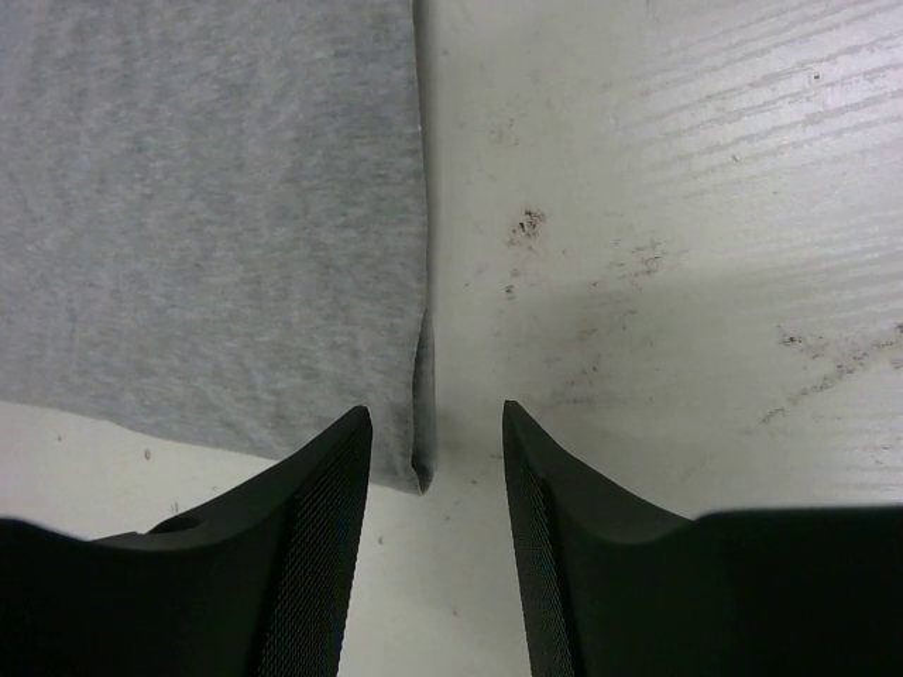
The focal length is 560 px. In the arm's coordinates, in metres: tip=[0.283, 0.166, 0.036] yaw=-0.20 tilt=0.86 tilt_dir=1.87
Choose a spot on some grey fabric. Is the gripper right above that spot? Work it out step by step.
Grey fabric: at (215, 200)
Spot straight below the gripper: (465, 401)
Offset right in the image: about -0.096 m
Offset up in the image: about 0.063 m
Image right, in the arm's axes = (cos(yaw), sin(yaw)) = (cos(-0.20), sin(-0.20)) = (0.980, -0.199)
Image up, in the arm's axes = (-sin(yaw), cos(yaw)) = (0.199, 0.980)
Move = offset right * image right + offset up * image up = -0.096 * (0.980, -0.199) + 0.063 * (0.199, 0.980) = (-0.082, 0.081) m
Goal = tip + move = (0.283, 0.166) + (-0.082, 0.081) = (0.201, 0.247) m
Length of the move = sqrt((-0.082)^2 + 0.081^2) = 0.115 m
Lined up (within 0.02 m)? 0.115 >= 0.02, so no
